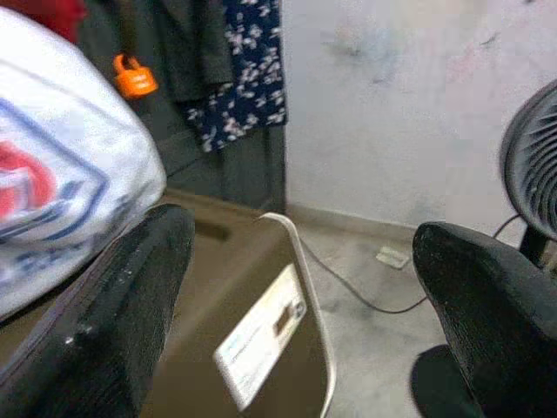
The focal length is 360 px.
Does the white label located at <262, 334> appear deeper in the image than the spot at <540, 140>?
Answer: no
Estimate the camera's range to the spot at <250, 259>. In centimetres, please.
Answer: 26.5 cm
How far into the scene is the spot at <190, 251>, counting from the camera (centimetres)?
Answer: 10.4 cm
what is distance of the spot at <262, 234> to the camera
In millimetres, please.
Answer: 288 mm
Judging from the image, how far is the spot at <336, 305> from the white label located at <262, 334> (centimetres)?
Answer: 90.5 cm
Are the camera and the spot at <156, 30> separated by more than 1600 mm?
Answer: no
